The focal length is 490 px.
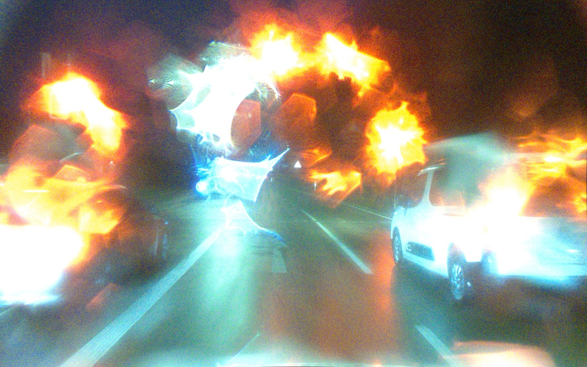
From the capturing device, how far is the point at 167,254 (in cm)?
870

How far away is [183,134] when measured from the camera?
32.4m

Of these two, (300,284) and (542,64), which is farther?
(542,64)

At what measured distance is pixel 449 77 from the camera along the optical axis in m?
21.7

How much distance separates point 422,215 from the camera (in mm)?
7627

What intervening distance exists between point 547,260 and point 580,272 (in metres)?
0.39

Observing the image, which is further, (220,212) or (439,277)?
(220,212)

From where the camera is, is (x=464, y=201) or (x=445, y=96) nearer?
(x=464, y=201)

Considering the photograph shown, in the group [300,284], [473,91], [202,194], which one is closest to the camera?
[300,284]

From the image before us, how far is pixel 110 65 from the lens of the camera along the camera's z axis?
12093 millimetres

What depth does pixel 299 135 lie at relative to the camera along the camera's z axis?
196 feet

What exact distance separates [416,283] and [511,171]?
8.44 feet

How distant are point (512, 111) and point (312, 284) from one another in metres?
16.4

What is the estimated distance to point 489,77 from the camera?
21.4m

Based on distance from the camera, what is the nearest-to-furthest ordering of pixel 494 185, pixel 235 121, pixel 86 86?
pixel 494 185 < pixel 86 86 < pixel 235 121

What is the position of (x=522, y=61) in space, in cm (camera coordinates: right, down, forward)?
(849, -431, 1873)

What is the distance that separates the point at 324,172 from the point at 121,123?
4809 centimetres

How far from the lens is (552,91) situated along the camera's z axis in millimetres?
21423

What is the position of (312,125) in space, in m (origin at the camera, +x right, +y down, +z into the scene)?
(1.67, -6.29, 59.54)

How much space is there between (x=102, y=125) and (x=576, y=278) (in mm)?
10740

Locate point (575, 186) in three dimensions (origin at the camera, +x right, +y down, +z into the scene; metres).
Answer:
(2.92, 0.06, 5.19)

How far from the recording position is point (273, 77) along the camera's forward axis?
70.9 ft

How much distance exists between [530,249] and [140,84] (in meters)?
10.5
